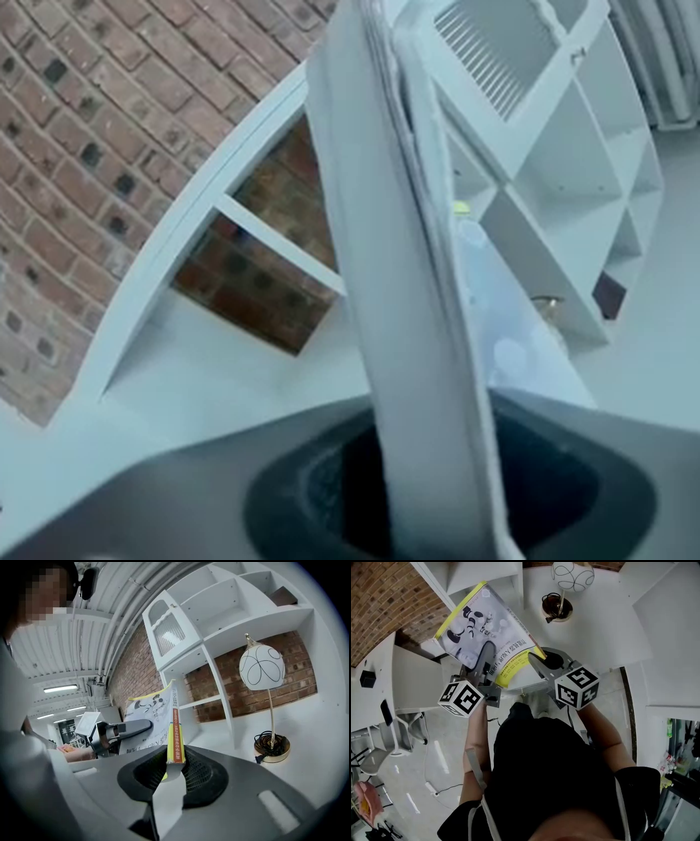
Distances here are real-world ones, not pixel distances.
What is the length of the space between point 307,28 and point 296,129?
21.9 centimetres

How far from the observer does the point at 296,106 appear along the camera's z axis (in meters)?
0.286

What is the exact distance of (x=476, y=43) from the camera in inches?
12.68

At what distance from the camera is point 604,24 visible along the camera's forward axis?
0.412 metres

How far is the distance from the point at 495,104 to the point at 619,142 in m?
0.695

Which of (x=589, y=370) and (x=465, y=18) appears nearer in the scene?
(x=465, y=18)

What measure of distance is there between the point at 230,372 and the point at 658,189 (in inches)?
54.83

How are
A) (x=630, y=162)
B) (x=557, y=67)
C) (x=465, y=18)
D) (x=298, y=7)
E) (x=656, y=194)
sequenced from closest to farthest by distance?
(x=465, y=18)
(x=557, y=67)
(x=298, y=7)
(x=630, y=162)
(x=656, y=194)

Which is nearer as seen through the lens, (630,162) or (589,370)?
(630,162)

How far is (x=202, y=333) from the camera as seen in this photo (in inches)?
20.52

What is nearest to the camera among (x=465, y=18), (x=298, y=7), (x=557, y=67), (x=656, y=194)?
(x=465, y=18)

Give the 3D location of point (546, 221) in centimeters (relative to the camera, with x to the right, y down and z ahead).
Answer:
(56.4, -16.4, 73.4)

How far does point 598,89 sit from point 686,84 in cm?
99.6

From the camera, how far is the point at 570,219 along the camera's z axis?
672 millimetres

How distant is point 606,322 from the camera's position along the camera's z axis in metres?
0.638

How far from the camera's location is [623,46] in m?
0.770

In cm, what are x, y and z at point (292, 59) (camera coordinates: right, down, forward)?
(-13.8, -43.5, 52.9)

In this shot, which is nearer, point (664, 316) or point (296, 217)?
point (296, 217)

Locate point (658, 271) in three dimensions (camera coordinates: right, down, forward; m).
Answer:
(1.195, 0.005, 0.795)

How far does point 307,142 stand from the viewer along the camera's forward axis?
58.5 cm

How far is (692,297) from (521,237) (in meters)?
0.929

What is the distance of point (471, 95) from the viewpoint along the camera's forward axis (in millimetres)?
323

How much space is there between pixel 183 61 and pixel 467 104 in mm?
522
